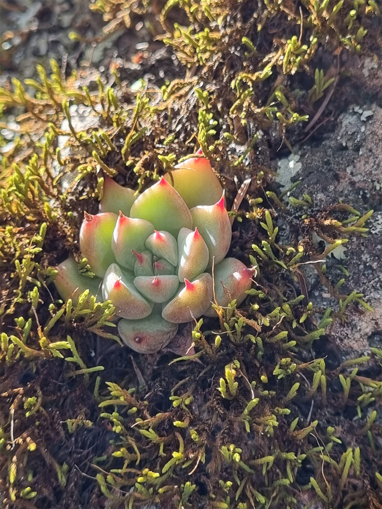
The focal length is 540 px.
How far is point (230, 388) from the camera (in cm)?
14.6
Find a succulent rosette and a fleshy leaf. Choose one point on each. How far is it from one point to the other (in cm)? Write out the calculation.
Succulent rosette: at (159, 255), depth ≈ 16.0 cm
Fleshy leaf: at (213, 229), depth ≈ 15.7 cm
Difference across the image ≈ 1.8 cm
Depth difference = 16.0 - 15.7 = 0.3 cm
Distance = √(difference across the image² + depth difference²) = √(1.8² + 0.3²) = 1.8 cm
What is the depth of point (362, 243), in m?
0.16
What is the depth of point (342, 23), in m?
0.16
